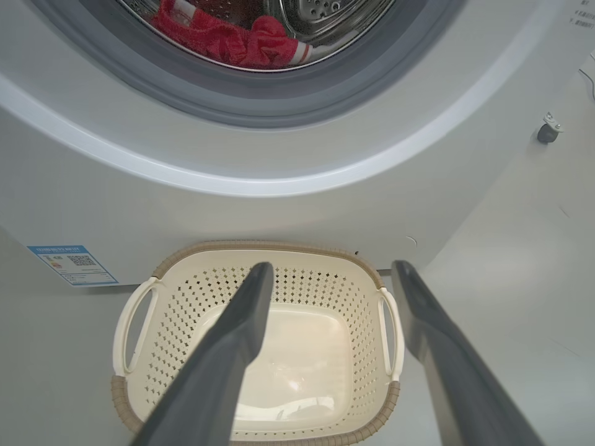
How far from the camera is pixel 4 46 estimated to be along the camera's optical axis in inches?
7.72

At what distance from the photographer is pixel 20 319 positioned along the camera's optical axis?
43.3 cm

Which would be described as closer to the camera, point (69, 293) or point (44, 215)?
point (44, 215)

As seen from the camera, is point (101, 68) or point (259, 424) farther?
point (259, 424)

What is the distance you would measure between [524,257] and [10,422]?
2.697ft

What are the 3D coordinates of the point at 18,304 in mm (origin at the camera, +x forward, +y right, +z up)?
(445, -392, -115)

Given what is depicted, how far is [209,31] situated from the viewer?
28.4cm

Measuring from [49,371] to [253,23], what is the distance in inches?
18.79

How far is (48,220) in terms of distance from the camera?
1.045 feet

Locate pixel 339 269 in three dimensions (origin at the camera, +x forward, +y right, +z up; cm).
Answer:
(37.9, 5.5, -5.9)

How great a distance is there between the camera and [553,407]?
388 mm

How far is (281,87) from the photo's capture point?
0.849 ft

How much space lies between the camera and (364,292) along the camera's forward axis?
0.37 m

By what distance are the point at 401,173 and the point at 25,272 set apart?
55.3 centimetres

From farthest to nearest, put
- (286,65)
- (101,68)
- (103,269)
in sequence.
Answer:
(103,269), (286,65), (101,68)

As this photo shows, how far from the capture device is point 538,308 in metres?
0.48

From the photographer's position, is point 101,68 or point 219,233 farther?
point 219,233

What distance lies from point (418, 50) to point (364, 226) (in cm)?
21.1

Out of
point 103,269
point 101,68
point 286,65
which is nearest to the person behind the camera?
point 101,68

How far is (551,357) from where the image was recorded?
0.43 metres

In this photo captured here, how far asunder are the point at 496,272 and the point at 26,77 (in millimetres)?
665

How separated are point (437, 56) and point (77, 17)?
9.75 inches

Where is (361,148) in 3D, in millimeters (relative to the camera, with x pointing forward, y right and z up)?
(289, 63, 72)
